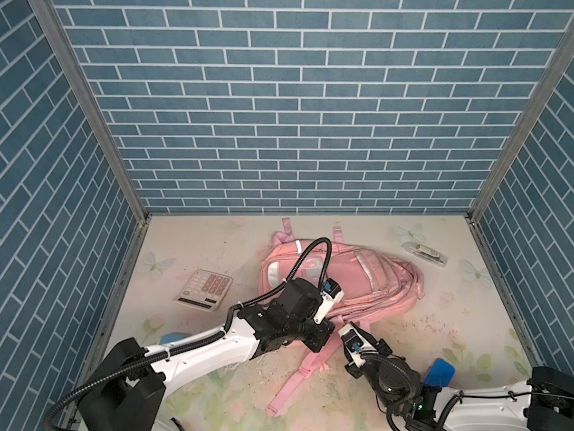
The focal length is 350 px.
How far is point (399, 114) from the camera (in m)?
0.986
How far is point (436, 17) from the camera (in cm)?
80.0
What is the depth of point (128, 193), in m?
1.172
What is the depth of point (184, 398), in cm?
84.3
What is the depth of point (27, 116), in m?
0.734
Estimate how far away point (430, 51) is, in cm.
85.4
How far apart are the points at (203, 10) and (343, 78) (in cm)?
36.4
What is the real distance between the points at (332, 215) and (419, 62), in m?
0.544
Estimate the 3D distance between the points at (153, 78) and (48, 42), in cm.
22.7
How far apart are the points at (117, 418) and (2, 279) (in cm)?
44.7
